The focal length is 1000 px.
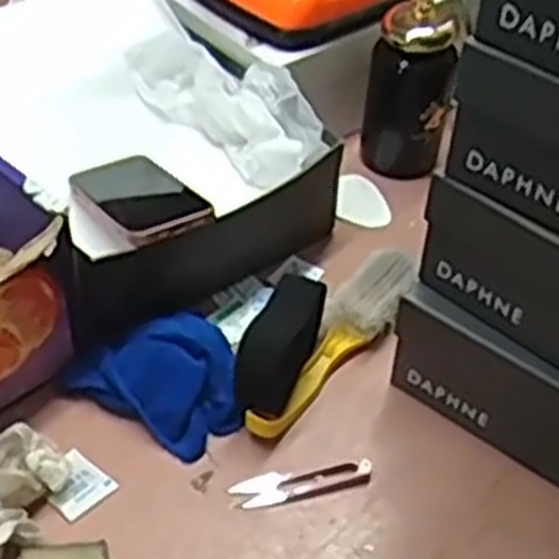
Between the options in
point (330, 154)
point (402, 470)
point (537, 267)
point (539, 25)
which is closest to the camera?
point (539, 25)

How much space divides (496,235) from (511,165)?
0.054 m

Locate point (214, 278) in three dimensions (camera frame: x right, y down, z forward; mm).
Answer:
(-58, 0, 900)

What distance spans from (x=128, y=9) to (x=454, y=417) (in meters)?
0.459

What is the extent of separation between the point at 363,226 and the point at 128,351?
0.918ft

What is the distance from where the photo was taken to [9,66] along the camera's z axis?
91.2 cm

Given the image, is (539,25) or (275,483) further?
(275,483)

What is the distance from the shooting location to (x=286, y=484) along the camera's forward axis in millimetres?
712

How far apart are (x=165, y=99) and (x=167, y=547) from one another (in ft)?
1.379

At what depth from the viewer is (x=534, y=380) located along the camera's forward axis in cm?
68.7

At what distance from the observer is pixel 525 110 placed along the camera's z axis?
1.988 ft

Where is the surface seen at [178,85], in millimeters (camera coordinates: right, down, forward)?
(-89, -166, 915)

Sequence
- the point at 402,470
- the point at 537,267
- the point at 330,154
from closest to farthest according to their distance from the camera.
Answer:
the point at 537,267
the point at 402,470
the point at 330,154

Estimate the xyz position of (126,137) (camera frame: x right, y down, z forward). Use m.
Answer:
(-0.137, -0.124, 0.924)

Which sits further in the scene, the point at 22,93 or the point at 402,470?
the point at 22,93

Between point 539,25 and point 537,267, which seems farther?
point 537,267

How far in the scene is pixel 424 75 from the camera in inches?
36.69

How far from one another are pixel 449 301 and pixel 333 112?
34.7cm

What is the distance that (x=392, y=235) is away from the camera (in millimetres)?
918

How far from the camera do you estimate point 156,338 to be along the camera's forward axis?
76.0 cm

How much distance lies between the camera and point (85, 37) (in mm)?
908

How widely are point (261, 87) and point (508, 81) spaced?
33.1 cm

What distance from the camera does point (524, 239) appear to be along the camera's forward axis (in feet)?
2.148
